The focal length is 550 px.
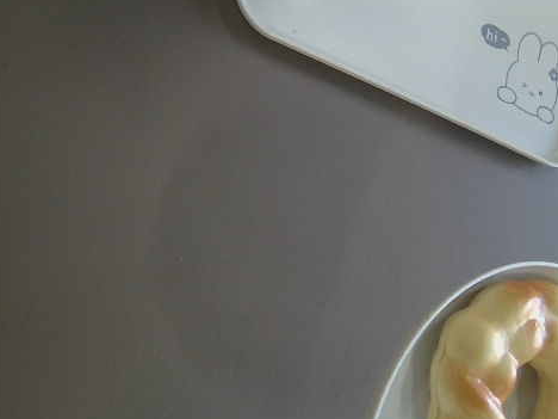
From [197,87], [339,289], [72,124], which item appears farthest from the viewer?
[339,289]

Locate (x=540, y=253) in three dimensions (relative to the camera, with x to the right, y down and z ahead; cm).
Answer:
(20.9, 3.5, 43.6)

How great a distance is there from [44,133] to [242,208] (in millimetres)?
121

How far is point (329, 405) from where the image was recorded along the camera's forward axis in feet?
1.225

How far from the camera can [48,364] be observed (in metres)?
0.314

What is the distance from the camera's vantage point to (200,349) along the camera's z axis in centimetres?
34.3

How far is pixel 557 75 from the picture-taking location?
0.439 meters

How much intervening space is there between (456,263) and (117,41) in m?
0.277

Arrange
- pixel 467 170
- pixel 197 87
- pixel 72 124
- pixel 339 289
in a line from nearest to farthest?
pixel 72 124 → pixel 197 87 → pixel 339 289 → pixel 467 170

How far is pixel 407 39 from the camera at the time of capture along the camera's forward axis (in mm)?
391

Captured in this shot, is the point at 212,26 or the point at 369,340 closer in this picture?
the point at 212,26

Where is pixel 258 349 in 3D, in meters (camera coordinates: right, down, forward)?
(-0.013, 0.089, 0.356)

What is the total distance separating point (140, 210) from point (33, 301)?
7.6cm

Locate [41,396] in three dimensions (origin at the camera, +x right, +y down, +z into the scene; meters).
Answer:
(-0.132, 0.104, 0.313)

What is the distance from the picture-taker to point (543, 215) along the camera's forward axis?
437 mm

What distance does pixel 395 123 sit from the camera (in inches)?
15.34

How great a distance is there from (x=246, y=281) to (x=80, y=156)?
124 millimetres

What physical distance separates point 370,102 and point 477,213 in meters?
0.120

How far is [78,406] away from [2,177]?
0.442ft

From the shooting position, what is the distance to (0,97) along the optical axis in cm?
30.5

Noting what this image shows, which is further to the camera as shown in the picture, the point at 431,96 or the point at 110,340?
the point at 431,96

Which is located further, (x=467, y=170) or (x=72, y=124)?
(x=467, y=170)

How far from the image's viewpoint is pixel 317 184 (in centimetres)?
36.9
